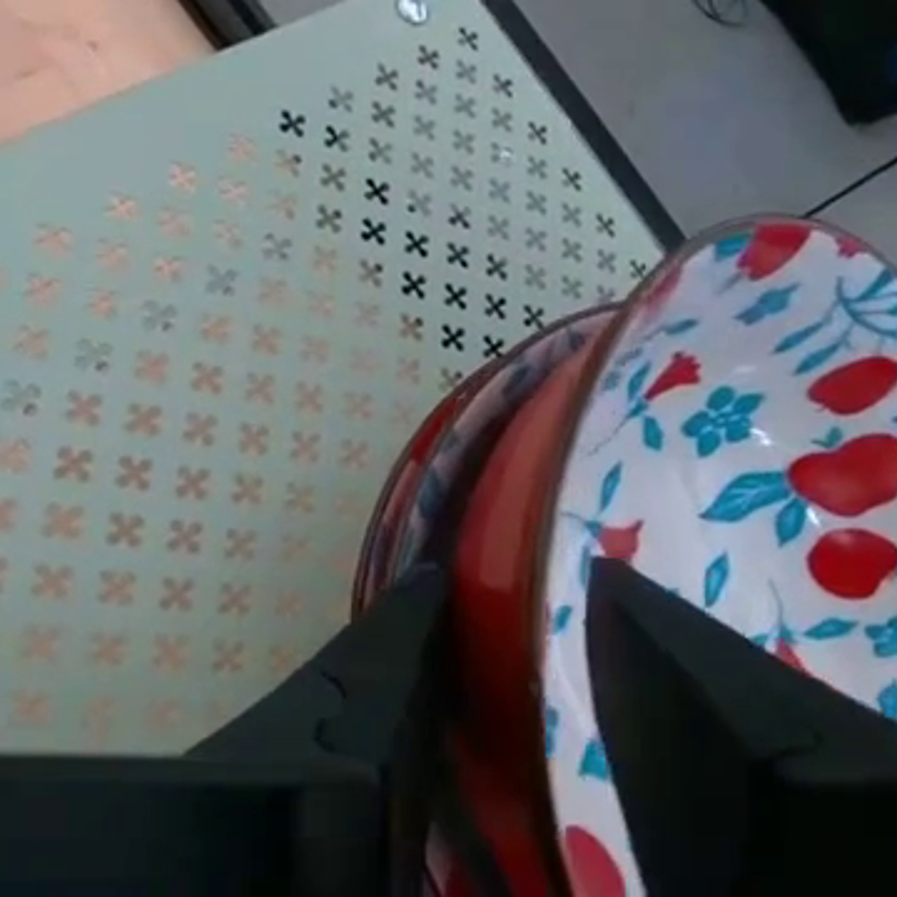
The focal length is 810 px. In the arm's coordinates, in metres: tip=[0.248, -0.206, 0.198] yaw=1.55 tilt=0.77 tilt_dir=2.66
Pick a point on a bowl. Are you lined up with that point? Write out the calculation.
Bowl: pixel (783, 472)
Spot straight below the gripper: (353, 634)
Error right in the image ≈ 0.079 m
Error up in the image ≈ 0.033 m
Image right, in the arm's axes = (cos(yaw), sin(yaw)) = (cos(1.55), sin(1.55)) = (0.021, 1.000)
Image up, in the arm's axes = (-sin(yaw), cos(yaw)) = (-1.000, 0.021)
Move = error right × image right + error up × image up = 0.079 × (0.021, 1.000) + 0.033 × (-1.000, 0.021) = (-0.031, 0.080) m
Target = tip + move = (0.248, -0.206) + (-0.031, 0.080) = (0.217, -0.126) m
Length of the move = √((-0.031)² + 0.080²) = 0.086 m
Lined up (within 0.02 m)? 0.086 ≥ 0.02, so no
